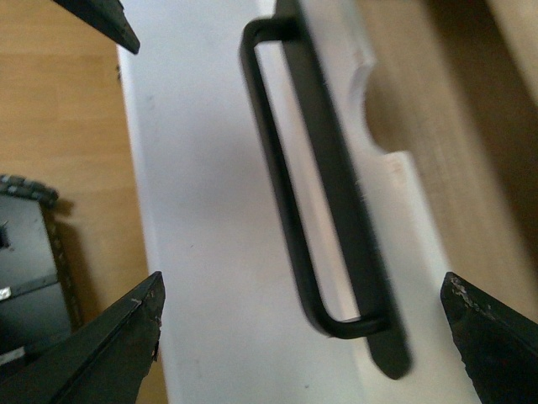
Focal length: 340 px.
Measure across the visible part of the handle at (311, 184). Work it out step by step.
True size ≈ 16.8 cm
Endpoints: (261, 19), (358, 336)
Size in the image = √((358 − 261)² + (336 − 19)²) = 332 px
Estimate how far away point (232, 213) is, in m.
0.318
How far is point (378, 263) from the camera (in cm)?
14.3
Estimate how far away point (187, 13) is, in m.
0.376
